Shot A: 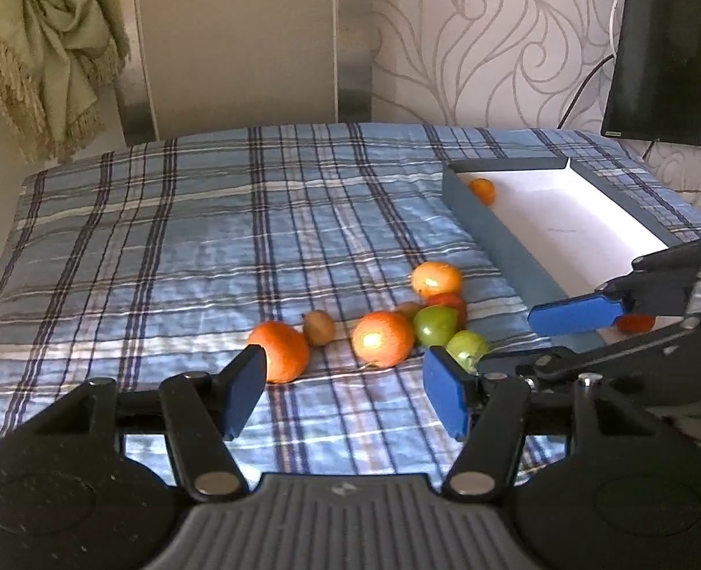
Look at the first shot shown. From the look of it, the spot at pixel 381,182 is 18.9 inches from the camera.
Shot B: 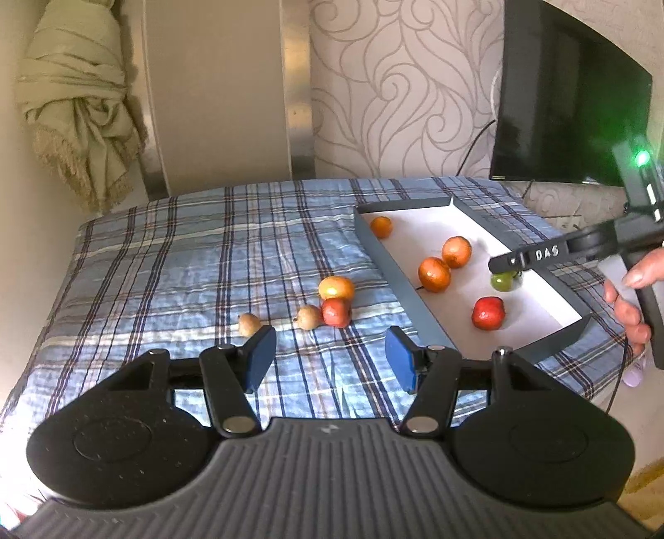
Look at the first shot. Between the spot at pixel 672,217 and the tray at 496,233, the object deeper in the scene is the spot at pixel 672,217.
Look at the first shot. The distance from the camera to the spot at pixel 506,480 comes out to 2.5 inches.
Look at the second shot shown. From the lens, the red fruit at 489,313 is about 10.7 inches away.
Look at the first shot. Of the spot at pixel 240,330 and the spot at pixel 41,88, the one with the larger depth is the spot at pixel 41,88.
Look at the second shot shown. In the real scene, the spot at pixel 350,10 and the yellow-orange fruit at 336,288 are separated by 24.1 inches, point to point.
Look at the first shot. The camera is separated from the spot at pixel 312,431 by 9.3 inches.
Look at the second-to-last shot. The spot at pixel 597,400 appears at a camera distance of 3.3 inches.
